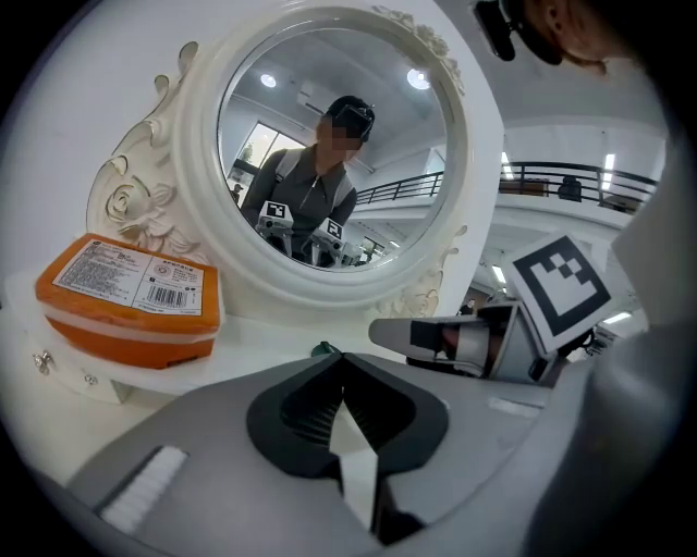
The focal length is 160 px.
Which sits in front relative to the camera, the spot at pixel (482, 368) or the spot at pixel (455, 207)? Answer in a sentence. From the camera's viewpoint, the closer of the spot at pixel (482, 368) and the spot at pixel (455, 207) is the spot at pixel (482, 368).
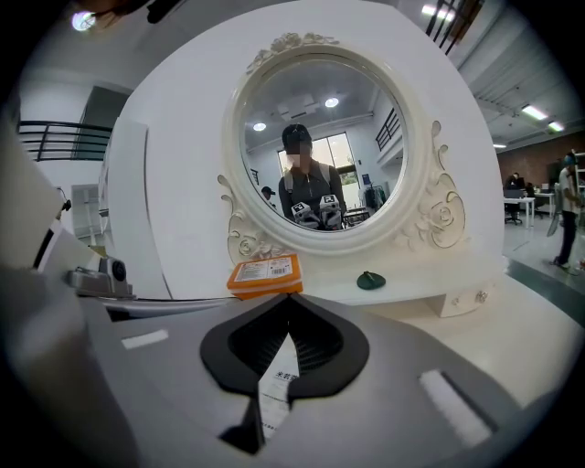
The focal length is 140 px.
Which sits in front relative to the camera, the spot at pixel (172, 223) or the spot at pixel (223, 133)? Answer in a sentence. From the camera's viewpoint, the closer of the spot at pixel (172, 223) and the spot at pixel (223, 133) is the spot at pixel (223, 133).
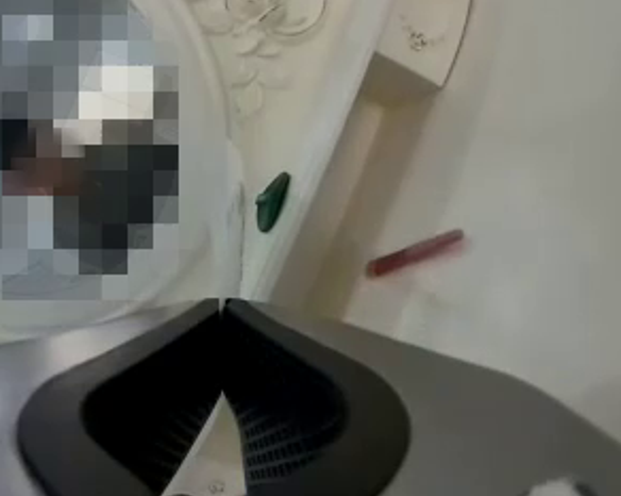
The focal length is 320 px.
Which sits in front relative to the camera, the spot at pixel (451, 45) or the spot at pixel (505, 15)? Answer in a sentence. From the camera's viewpoint, the closer of the spot at pixel (451, 45) and the spot at pixel (505, 15) is the spot at pixel (505, 15).
